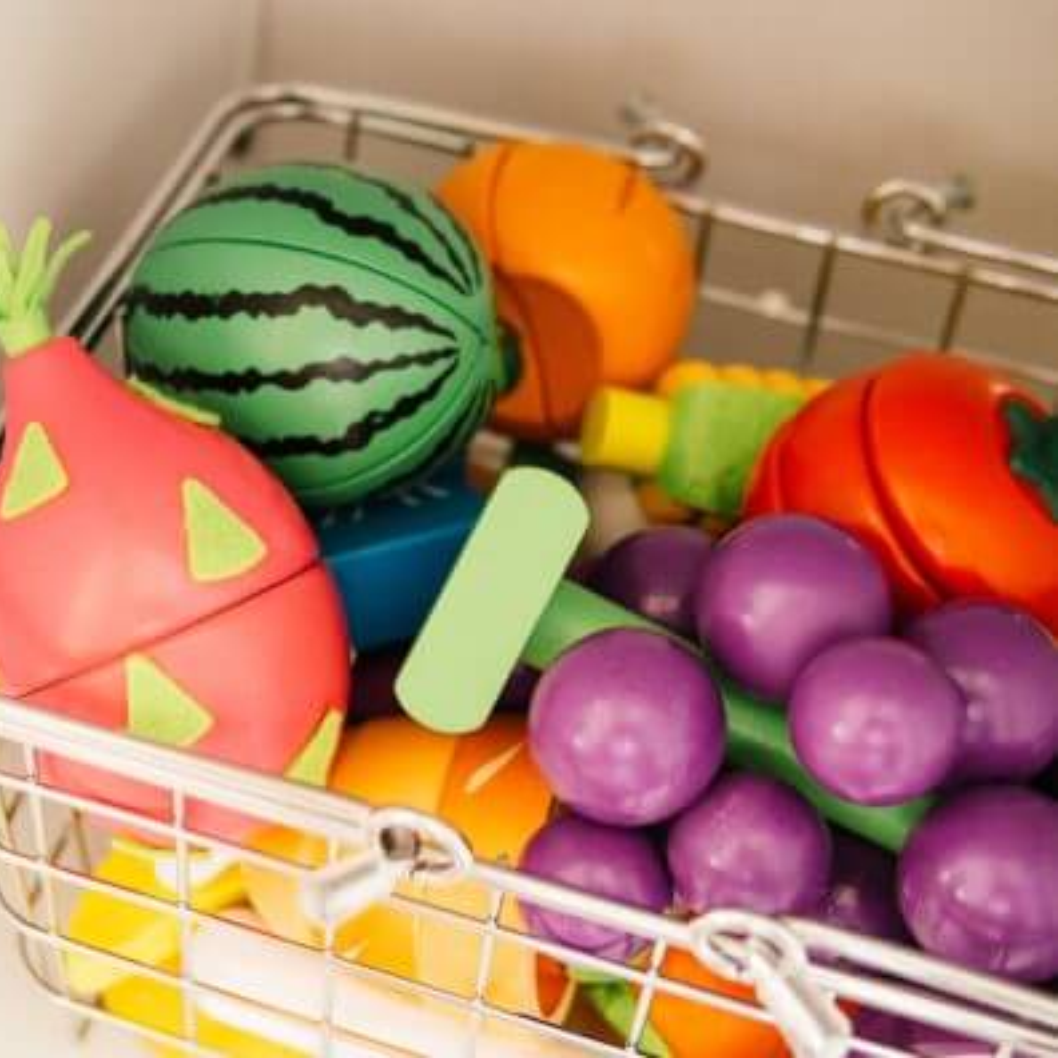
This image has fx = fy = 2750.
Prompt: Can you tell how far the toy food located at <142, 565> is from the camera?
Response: Looks like 0.387m.

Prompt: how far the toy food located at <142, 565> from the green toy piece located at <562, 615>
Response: Roughly 0.065m in a straight line.

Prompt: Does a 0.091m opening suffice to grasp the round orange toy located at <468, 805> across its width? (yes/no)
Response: Yes.

